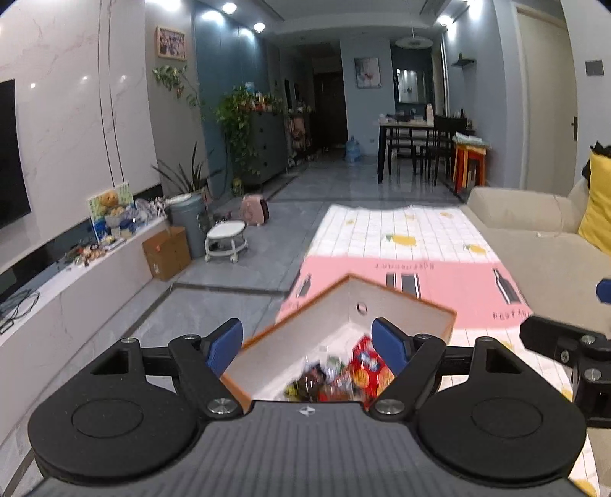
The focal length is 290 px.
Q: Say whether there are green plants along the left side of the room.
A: Yes, there are green plants along the left side of the room.
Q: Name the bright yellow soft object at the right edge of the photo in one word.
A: Pillow
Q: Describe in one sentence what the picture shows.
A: A black robotic gripper faces an open box of wrapped items in a bright living room, with a sofa on the right and a dining area in the background.
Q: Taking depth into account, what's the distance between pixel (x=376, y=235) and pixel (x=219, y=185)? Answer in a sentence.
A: The real-world distance between pixel (x=376, y=235) and pixel (x=219, y=185) is approximately 238.3 cm.
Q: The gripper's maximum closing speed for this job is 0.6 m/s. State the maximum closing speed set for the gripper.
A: The gripper's maximum closing speed is 0.6 m/s.
